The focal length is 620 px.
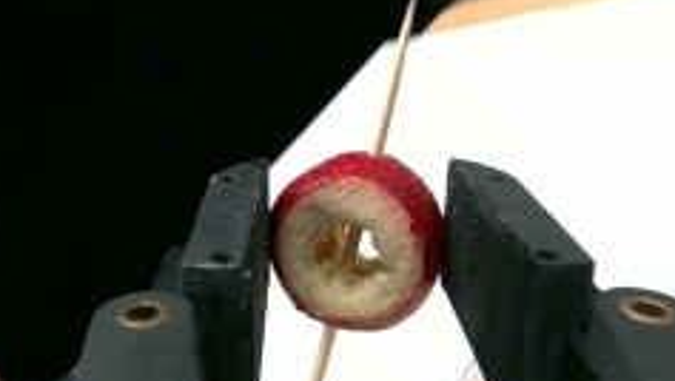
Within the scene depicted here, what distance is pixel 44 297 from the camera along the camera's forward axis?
1.223 m

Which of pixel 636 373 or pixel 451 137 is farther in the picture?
pixel 451 137

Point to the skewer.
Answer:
[394, 86]

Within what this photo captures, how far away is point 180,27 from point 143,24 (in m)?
0.087

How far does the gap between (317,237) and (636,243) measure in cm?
20.7

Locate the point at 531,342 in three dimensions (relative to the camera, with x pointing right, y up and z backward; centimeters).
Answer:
(2.3, -1.8, -7.6)

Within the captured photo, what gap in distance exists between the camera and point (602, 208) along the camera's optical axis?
0.288m

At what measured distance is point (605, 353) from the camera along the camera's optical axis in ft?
0.221

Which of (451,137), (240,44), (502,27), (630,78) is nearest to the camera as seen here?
(630,78)

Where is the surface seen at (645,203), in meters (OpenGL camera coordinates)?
(0.133, -0.005, -0.275)

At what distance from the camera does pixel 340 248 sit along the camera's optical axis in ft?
0.340

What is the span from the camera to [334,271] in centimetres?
10.1

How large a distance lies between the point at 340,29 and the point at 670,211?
4.706ft

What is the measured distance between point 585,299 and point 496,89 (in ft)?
1.234

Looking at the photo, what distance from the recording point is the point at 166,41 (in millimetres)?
1341

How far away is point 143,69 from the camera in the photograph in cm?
131.3

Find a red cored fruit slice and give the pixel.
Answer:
(354,240)

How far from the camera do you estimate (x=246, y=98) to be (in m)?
1.470

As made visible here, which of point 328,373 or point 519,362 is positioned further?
point 328,373
